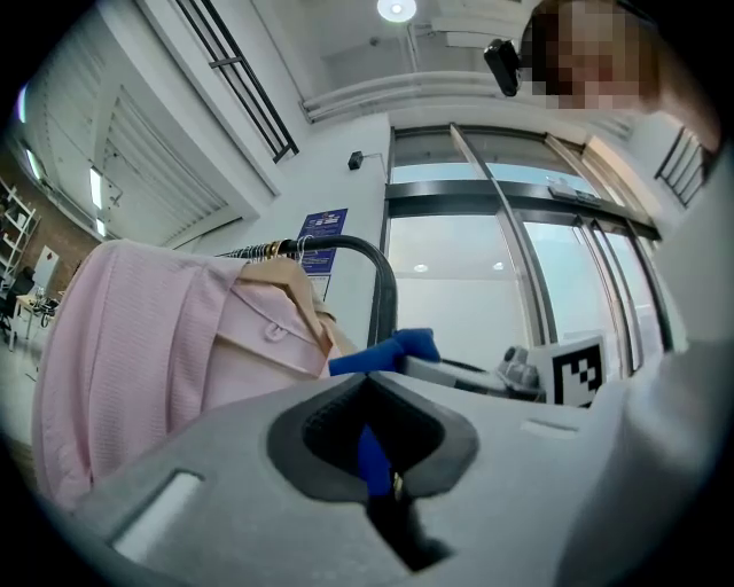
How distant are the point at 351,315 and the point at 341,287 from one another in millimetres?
145

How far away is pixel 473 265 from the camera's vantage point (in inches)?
40.37

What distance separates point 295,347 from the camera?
25.2 cm

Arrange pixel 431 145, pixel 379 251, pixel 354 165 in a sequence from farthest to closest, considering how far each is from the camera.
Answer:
pixel 431 145 > pixel 354 165 > pixel 379 251

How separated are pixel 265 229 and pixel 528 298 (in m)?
1.824

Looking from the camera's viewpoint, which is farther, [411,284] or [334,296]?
[411,284]

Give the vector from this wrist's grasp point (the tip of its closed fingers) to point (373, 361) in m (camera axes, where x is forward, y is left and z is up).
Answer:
(0.039, 0.003, -0.010)

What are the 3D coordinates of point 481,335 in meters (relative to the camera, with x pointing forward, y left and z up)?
(0.838, -0.625, -0.245)

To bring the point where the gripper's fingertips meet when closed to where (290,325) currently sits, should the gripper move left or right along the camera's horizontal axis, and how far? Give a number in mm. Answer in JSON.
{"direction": "left", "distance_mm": 126}

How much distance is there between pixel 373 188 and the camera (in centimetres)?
106.1

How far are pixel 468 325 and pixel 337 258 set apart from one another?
2.611 feet

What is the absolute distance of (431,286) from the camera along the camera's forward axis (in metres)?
1.039

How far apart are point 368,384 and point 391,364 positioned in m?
0.063

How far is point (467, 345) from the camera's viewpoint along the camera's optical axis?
0.836 m

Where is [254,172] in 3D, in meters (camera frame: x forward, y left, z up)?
(1.125, 0.947, 0.993)

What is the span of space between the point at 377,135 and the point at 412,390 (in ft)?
7.238

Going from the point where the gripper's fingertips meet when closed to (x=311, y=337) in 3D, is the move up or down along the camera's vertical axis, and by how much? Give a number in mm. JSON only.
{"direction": "down", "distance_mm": 26}

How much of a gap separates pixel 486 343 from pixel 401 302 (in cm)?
54.1

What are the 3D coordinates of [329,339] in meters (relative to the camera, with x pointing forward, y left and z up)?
(0.301, 0.068, -0.088)

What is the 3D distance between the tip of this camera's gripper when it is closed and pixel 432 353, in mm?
76

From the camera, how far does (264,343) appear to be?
21.4 centimetres

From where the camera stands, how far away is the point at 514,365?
0.121m

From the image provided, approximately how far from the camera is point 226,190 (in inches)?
39.99

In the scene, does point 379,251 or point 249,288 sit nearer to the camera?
point 249,288

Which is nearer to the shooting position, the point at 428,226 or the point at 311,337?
the point at 311,337

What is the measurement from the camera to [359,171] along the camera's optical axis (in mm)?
1166

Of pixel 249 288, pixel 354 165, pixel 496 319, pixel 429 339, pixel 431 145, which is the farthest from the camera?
pixel 431 145
